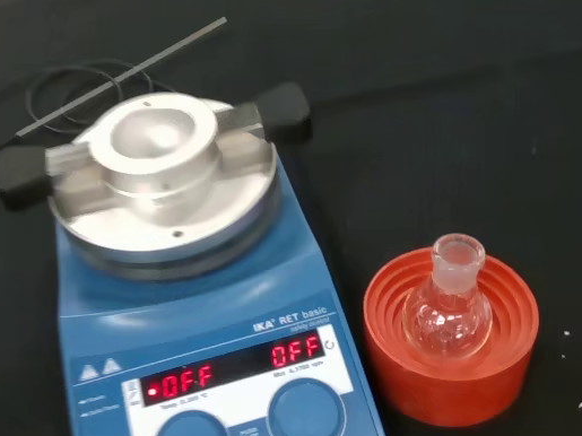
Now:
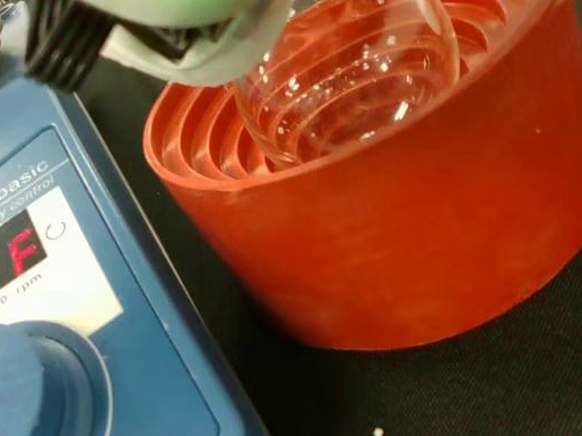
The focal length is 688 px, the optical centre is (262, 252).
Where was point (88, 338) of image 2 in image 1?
[339, 395]
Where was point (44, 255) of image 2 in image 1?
[324, 354]
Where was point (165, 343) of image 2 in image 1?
[367, 409]
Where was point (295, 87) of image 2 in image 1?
[429, 321]
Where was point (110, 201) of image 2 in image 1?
[352, 342]
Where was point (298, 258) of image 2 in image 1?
[414, 391]
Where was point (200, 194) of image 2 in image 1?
[390, 359]
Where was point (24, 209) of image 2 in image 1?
[315, 328]
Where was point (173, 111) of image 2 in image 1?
[372, 294]
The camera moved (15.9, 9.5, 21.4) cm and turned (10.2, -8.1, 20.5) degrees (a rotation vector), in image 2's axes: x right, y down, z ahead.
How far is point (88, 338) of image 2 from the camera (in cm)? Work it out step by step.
In image 1: (339, 395)
Lens distortion: small
With the camera's turn undone = (339, 395) rotated by (-10.2, 8.1, -20.5) degrees = (517, 475)
Disparity in x = 517 - 88 = 429 px
Pixels from centre = 517 - 262 = 255 px
Depth = (focal length × move right - pixels from centre × move ahead) / disparity = (688 × 15.9 - 255 × 21.4) / 429 = (10939.2 - 5457) / 429 = 5482.2 / 429 = 12.8 cm
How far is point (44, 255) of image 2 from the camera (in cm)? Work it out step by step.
In image 1: (324, 354)
Lens distortion: small
With the camera's turn undone = (324, 354) rotated by (-10.2, 8.1, -20.5) degrees = (484, 437)
Disparity in x = 484 - 44 = 440 px
Pixels from centre = 484 - 262 = 222 px
Depth = (focal length × move right - pixels from centre × move ahead) / disparity = (688 × 15.9 - 222 × 21.4) / 440 = (10939.2 - 4750.8) / 440 = 6188.4 / 440 = 14.1 cm
